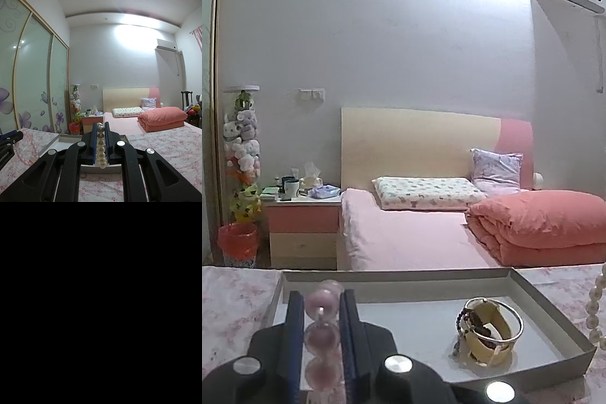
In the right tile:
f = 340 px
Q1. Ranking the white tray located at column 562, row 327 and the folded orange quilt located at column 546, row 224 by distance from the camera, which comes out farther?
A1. The folded orange quilt

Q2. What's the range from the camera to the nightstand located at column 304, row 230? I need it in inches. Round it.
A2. 78 in

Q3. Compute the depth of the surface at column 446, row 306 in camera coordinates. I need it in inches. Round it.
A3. 16 in

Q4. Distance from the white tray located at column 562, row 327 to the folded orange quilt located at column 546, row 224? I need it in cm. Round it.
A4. 101 cm

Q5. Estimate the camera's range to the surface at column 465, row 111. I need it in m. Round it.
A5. 2.39 m

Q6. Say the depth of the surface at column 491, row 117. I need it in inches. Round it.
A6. 94 in

